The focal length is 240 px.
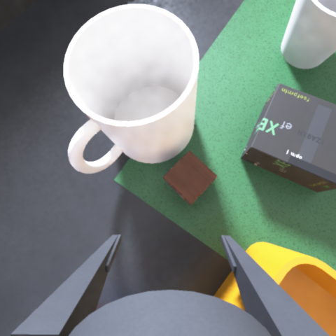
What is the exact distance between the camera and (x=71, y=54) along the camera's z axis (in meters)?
0.163

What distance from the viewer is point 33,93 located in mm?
279

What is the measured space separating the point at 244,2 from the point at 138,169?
0.768 feet

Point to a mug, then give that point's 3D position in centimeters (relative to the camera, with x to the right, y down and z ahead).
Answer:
[133,84], at (-3.6, -8.8, 25.2)

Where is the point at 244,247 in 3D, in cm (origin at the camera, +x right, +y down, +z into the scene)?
(7.3, 7.5, 22.6)

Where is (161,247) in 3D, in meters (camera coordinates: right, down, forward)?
(-0.006, 0.077, 0.233)

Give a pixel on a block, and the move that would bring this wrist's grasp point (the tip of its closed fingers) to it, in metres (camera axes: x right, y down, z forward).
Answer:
(190, 178), offset (0.017, -0.038, 0.048)

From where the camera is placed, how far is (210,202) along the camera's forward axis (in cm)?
23.7

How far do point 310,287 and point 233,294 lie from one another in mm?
85

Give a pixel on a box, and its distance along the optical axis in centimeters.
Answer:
[305,139], 20.1 centimeters

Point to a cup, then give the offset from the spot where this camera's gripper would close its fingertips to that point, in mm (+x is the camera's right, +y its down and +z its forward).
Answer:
(326, 28), offset (129, -163, 35)

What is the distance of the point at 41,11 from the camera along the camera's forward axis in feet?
0.989

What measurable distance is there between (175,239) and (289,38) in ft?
0.756

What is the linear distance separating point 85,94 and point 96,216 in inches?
4.78

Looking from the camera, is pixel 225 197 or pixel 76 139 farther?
pixel 225 197

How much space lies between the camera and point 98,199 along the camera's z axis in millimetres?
247

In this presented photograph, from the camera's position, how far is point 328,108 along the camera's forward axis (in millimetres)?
205

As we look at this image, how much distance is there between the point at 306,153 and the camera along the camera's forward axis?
0.199 metres

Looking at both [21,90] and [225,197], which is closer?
[225,197]

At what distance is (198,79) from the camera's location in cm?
26.5
